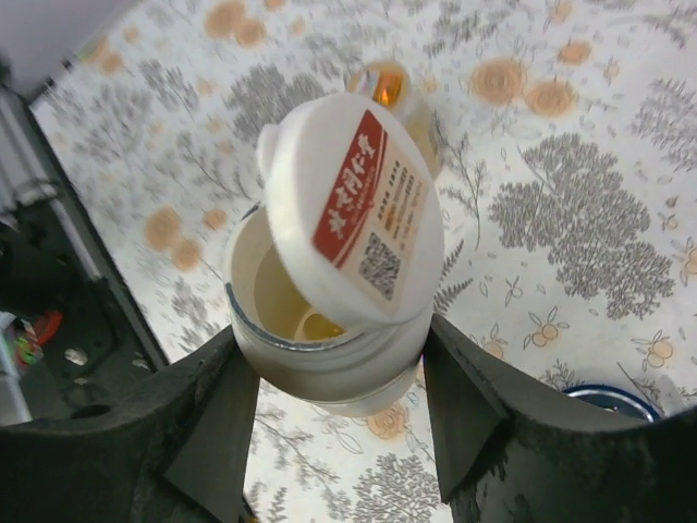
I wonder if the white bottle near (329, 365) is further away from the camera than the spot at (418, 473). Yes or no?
No.
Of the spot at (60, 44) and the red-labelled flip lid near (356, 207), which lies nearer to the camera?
red-labelled flip lid near (356, 207)
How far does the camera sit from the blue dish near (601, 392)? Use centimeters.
26.2
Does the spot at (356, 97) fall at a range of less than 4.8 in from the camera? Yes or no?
Yes.
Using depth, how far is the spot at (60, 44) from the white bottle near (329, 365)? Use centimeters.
64.3
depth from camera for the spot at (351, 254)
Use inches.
3.2
